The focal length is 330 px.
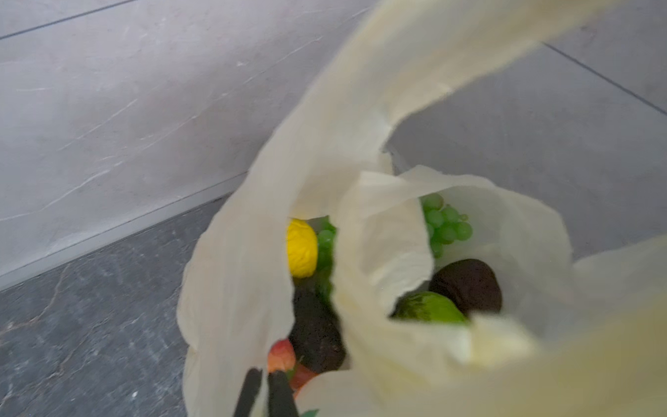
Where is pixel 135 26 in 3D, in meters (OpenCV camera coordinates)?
(-0.168, -0.145, 0.249)

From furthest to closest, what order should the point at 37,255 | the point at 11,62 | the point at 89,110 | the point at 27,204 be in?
the point at 37,255, the point at 27,204, the point at 89,110, the point at 11,62

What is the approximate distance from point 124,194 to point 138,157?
0.054 meters

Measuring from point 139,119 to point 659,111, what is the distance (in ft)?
1.398

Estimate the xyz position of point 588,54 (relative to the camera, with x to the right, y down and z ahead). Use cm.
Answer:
(19.3, -11.4, 30.0)

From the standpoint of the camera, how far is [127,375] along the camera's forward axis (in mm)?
296

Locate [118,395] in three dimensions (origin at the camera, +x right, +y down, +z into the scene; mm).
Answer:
(-203, 166, 287)

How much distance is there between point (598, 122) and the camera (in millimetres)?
316

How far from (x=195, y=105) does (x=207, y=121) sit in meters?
0.026

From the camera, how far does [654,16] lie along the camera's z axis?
263 millimetres

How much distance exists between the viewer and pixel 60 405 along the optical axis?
27.4 centimetres

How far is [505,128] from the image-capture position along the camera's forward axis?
38.3 centimetres

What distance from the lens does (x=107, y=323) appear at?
316 millimetres

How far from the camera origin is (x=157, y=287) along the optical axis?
34.2 cm

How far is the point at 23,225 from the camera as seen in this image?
30.8cm

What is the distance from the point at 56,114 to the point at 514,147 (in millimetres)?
449

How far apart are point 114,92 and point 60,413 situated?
28.6cm

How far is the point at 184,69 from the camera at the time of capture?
0.302 meters

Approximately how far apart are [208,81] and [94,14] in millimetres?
116

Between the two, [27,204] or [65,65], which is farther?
[27,204]

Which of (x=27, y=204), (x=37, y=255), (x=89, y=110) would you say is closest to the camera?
(x=89, y=110)

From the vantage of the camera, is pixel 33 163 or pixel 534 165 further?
pixel 534 165

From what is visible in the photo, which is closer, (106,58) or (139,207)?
(106,58)
